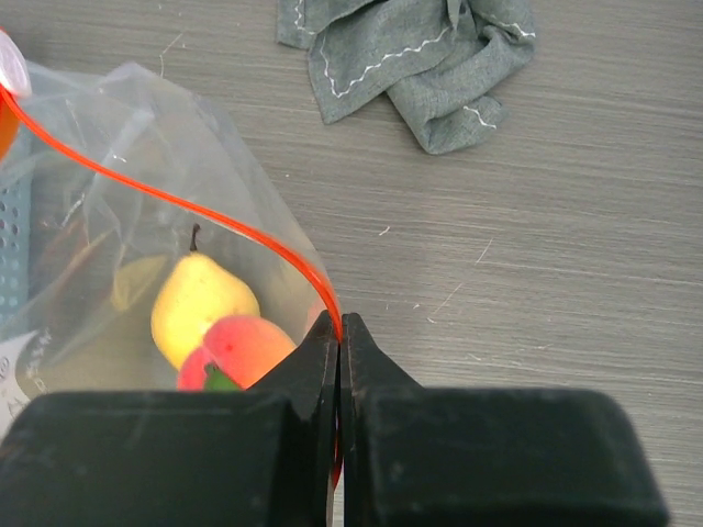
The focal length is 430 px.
Camera-to-point at x=84, y=343 range? Roughly is fine.
Answer:
35cm
Camera-to-point at x=578, y=291 range? Roughly is fine.
Answer:
39cm
Camera-to-point at x=682, y=194 range? Roughly is fine.
Answer:
41cm
Camera-to-point at x=173, y=97 range? Roughly is fine.
Answer:
40cm
Camera-to-point at x=26, y=298 range? Roughly is fine.
Answer:
35cm
Camera-to-point at x=656, y=280 range? Roughly is fine.
Answer:
39cm
